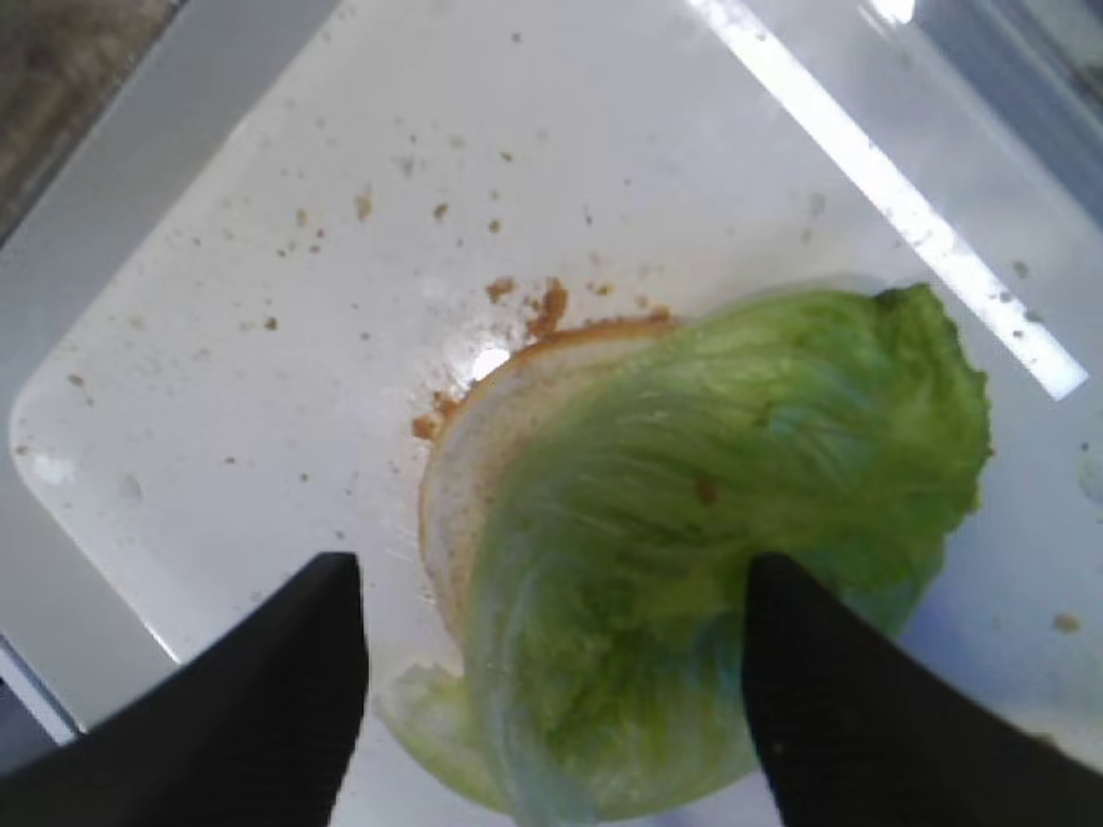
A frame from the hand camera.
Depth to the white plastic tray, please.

~7.5 in.

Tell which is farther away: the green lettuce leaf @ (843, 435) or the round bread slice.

The round bread slice.

